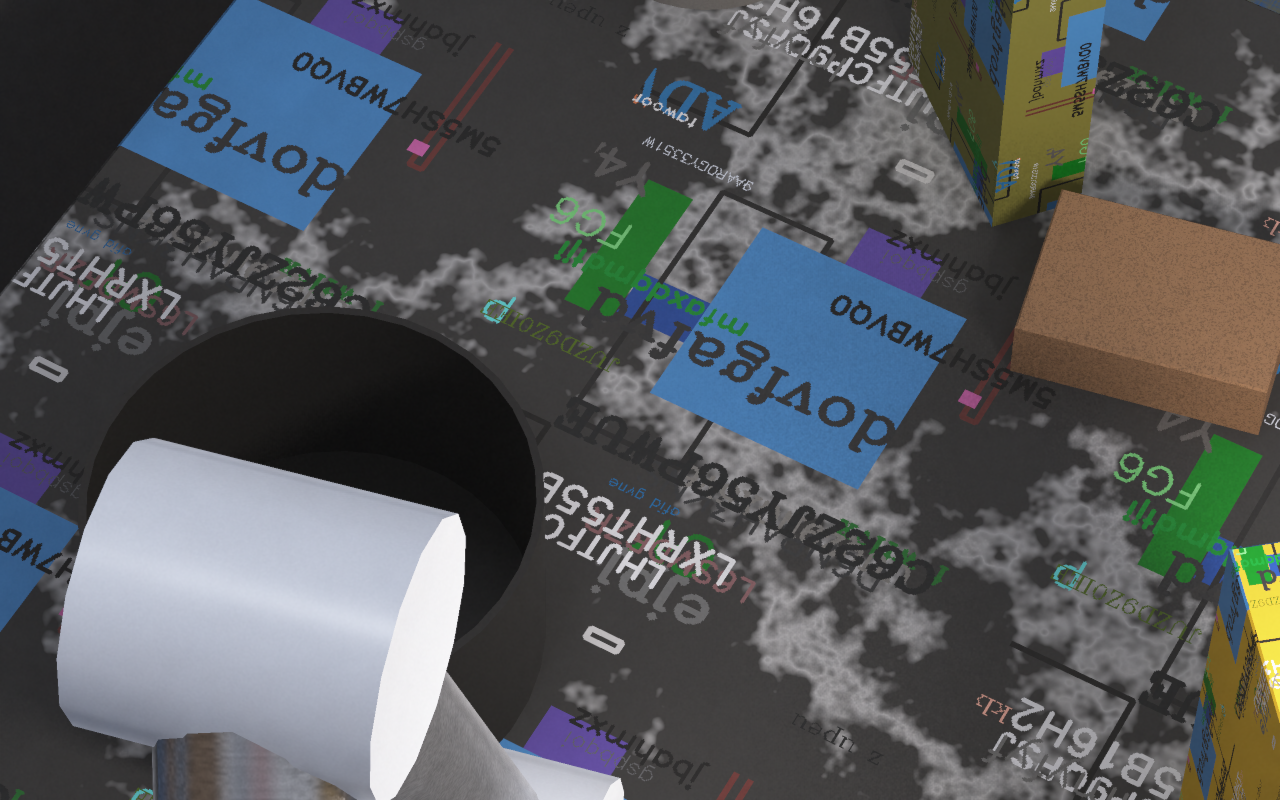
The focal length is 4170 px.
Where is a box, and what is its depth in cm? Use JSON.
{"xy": [1153, 312], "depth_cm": 163.7}
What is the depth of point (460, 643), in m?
1.483
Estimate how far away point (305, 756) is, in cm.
96.8
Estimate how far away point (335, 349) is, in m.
1.583
